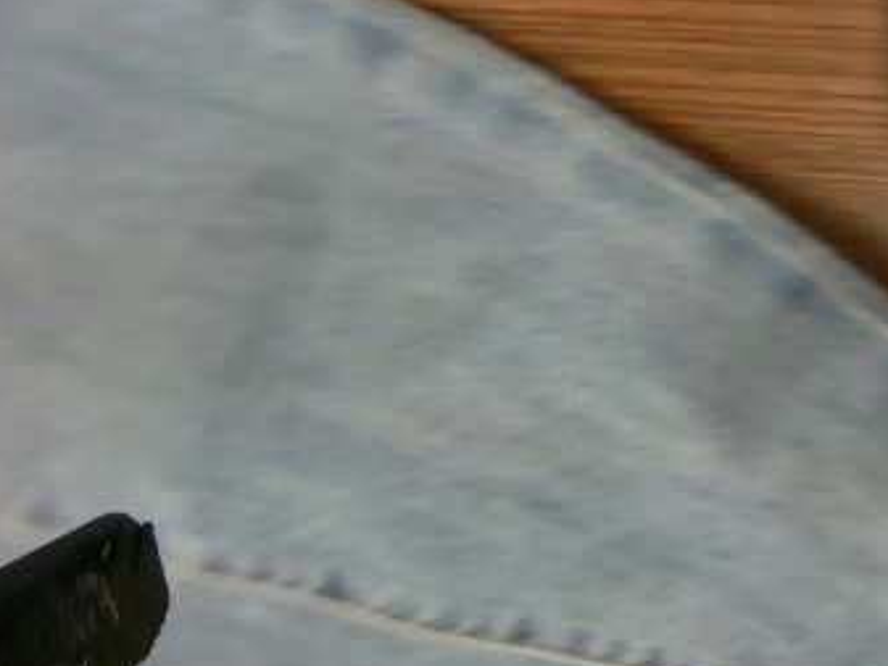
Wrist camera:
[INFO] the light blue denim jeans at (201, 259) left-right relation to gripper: Left
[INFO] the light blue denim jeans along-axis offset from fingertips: 8.7 cm
